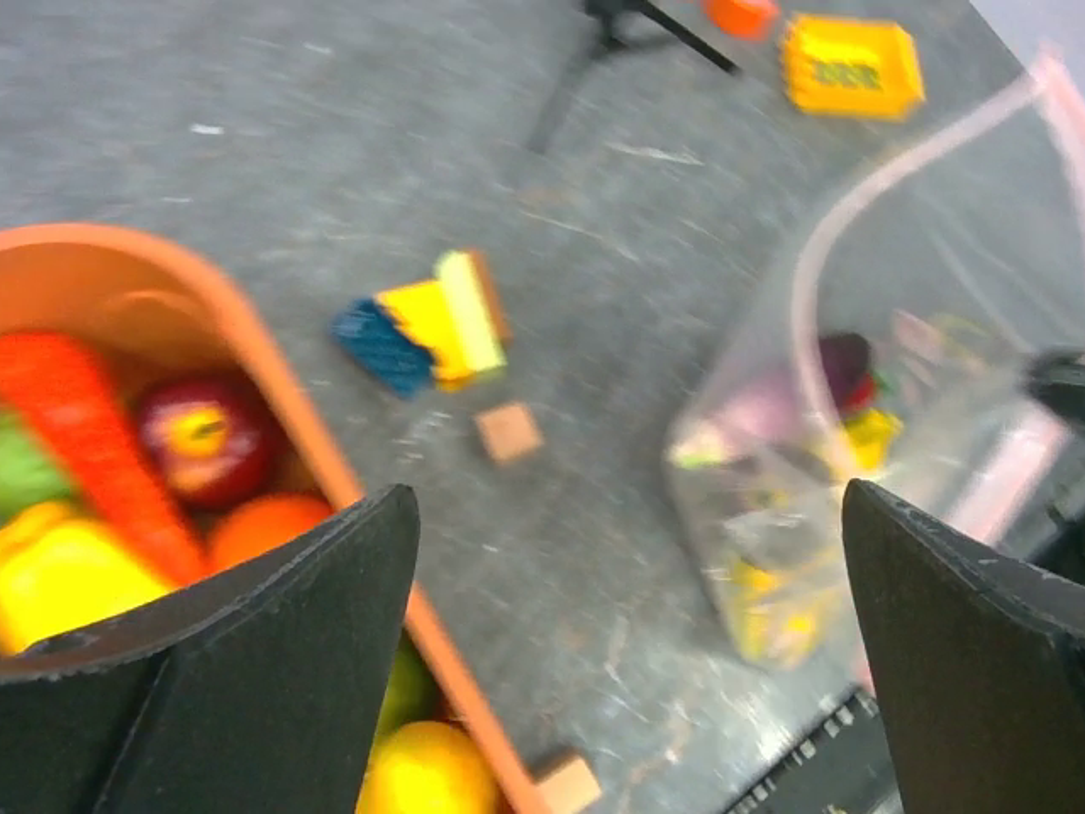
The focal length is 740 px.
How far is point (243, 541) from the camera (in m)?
0.345
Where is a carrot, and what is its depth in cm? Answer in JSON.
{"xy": [39, 368], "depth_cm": 31.5}
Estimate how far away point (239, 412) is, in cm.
34.9
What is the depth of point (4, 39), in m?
0.471
